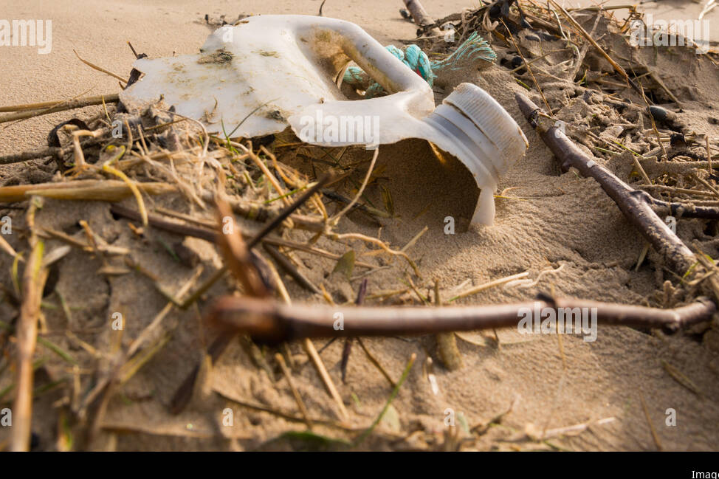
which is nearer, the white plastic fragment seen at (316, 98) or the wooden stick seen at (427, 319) the wooden stick
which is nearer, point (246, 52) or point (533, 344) point (533, 344)
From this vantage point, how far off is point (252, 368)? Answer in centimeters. 22.6 centimeters
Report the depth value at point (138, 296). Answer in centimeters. 22.9 centimeters
